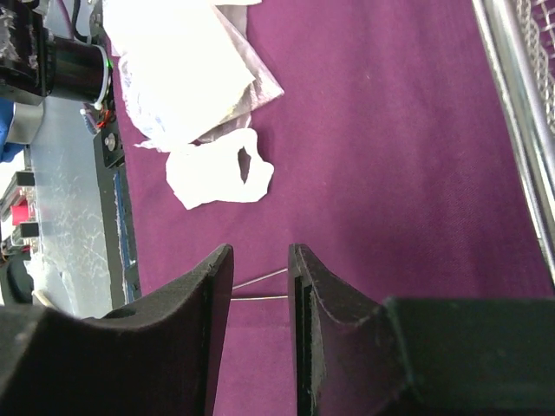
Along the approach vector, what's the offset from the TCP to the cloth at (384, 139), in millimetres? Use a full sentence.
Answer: Ignoring sideways offset, the cloth at (384, 139) is ahead of the fingertips along the approach axis by 44 millimetres.
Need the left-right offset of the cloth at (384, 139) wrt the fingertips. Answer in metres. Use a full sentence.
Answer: The arm's lateral step to align the jaws with the cloth at (384, 139) is 0.06 metres right.
